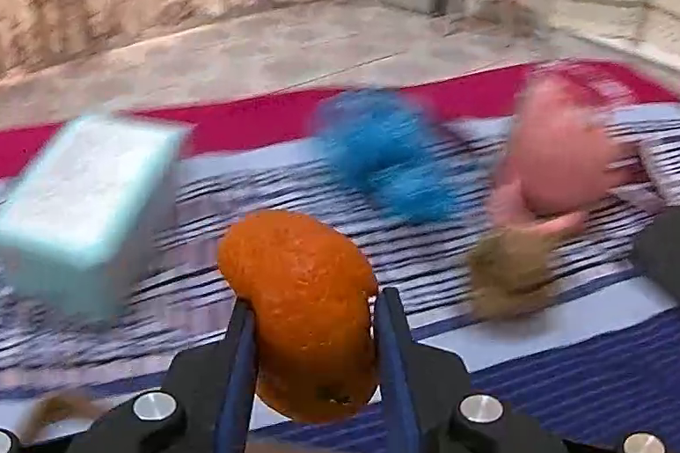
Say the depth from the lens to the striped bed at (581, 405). 19.5 centimetres.
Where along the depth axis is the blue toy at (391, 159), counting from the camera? The camera is 28.5 centimetres from the blue toy at (391, 159).
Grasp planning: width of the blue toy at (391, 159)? Looks like 5.8 centimetres.
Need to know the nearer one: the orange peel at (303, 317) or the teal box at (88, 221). Should be the orange peel.
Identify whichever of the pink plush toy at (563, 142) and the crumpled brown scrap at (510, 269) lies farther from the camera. The pink plush toy sits farther back.
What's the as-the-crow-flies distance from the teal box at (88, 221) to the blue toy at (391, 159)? Looks like 15.5 centimetres.
